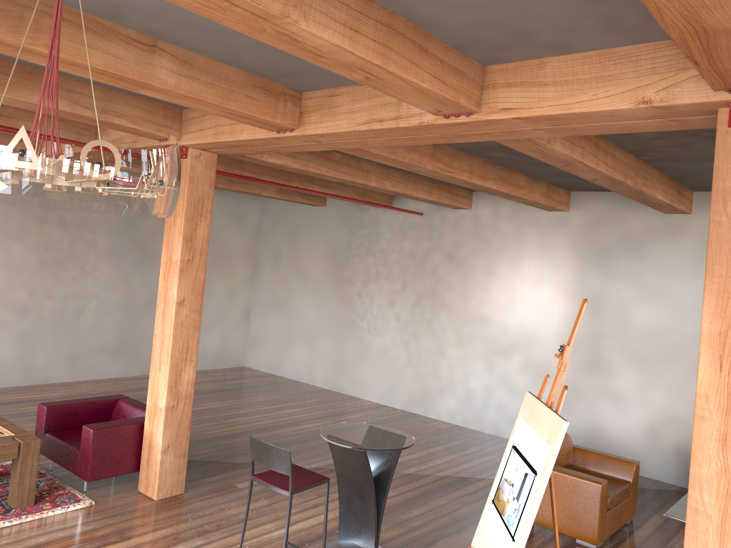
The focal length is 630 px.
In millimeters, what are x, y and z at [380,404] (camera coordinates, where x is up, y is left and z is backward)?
(-2521, -230, -9949)

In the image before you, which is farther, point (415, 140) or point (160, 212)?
point (415, 140)

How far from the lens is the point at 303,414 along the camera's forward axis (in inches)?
351

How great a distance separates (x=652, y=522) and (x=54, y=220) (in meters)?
8.53

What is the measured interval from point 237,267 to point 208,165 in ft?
21.0

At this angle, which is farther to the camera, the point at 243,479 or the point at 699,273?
the point at 699,273

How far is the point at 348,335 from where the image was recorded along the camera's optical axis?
416 inches

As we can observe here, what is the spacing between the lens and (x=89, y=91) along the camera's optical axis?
15.8 ft

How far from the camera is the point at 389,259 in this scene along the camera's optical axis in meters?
10.1

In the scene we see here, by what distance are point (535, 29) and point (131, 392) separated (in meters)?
8.19

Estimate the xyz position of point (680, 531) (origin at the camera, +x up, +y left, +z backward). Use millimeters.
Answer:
(-2665, -2931, -5880)

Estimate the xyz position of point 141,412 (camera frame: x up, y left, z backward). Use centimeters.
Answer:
(-162, 217, -614)

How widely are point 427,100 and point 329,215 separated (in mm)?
7729

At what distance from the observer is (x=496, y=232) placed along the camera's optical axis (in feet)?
29.4

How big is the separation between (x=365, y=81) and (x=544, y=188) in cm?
501

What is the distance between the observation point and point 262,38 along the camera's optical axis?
8.71 ft

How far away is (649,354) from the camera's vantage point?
24.7ft

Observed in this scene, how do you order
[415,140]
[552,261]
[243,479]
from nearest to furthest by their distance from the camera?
1. [415,140]
2. [243,479]
3. [552,261]

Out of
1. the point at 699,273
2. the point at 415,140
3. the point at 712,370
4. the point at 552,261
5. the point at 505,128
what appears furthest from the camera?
the point at 552,261

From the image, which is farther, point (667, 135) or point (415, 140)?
point (667, 135)

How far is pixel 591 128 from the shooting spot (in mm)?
3527

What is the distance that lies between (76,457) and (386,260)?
5.72m

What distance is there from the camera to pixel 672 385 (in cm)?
735
